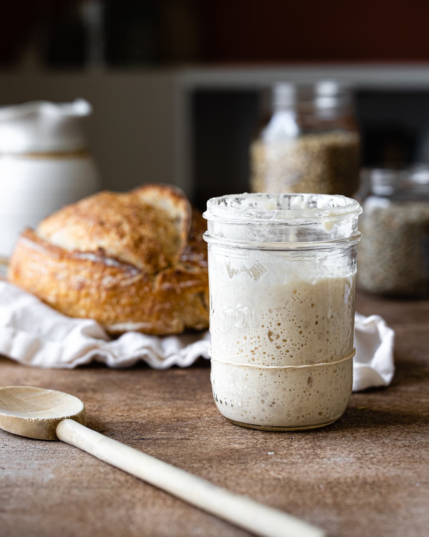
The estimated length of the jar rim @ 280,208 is 9 centimetres.
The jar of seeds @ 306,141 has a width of 10 centimetres.
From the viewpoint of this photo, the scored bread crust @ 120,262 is 77 centimetres away.
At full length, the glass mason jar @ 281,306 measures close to 13 centimetres.
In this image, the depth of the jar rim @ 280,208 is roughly 66 centimetres.
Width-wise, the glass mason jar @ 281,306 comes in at 8 centimetres.
